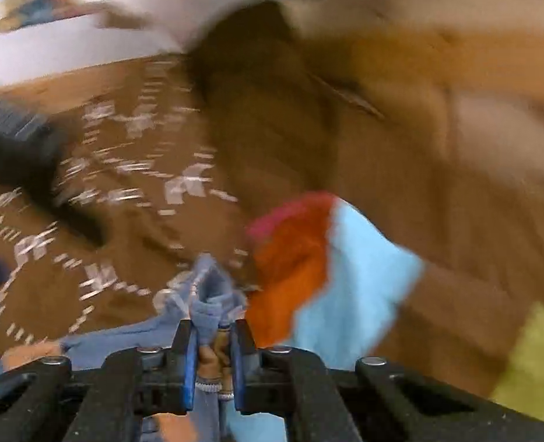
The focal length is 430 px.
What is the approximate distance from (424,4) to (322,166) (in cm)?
21.5

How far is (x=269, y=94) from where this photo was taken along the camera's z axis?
1.398 ft

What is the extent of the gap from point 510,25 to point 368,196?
0.21 m

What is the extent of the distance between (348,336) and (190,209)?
0.490 ft

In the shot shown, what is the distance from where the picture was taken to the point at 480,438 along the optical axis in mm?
58

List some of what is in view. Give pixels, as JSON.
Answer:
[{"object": "blue printed pants", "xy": [203, 291]}]

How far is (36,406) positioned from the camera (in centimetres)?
6.3

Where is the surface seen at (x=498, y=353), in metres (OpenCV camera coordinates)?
(0.088, 0.049, 0.144)

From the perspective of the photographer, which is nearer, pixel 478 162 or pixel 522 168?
pixel 522 168

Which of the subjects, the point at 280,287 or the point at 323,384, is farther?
the point at 280,287

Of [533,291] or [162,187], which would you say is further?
[162,187]

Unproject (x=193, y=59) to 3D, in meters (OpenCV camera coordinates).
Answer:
(-0.081, -0.175, 0.443)

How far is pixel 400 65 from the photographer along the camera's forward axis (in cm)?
41.9

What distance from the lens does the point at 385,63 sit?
437mm

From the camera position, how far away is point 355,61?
0.48m

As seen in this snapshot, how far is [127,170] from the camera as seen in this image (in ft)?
1.16

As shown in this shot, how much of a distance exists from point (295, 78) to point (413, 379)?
0.40 meters

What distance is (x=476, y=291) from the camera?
165 millimetres
